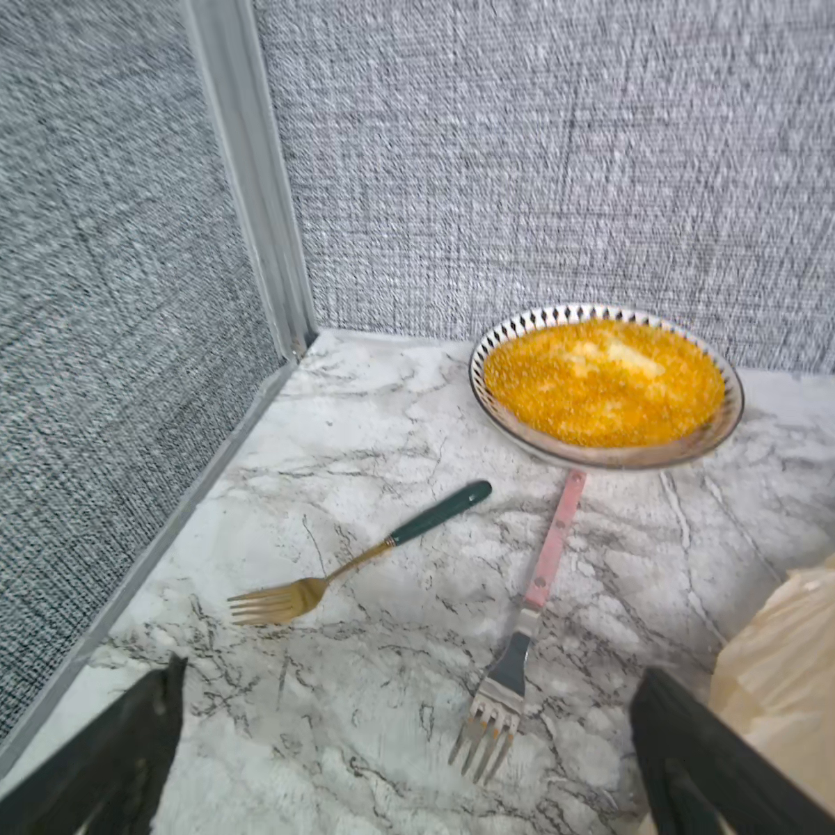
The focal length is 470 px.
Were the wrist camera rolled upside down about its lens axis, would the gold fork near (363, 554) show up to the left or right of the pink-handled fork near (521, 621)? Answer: right
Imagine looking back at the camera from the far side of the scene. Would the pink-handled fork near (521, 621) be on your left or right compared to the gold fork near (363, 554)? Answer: left
